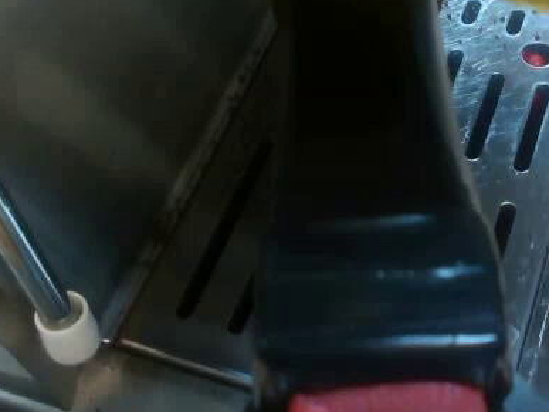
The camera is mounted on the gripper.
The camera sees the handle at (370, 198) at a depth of 9.5 centimetres.
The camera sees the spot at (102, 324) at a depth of 24.7 centimetres.
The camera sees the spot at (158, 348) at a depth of 24.4 centimetres.
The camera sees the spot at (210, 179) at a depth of 27.4 centimetres.
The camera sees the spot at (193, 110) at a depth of 27.1 centimetres.
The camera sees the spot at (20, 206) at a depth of 19.5 centimetres.
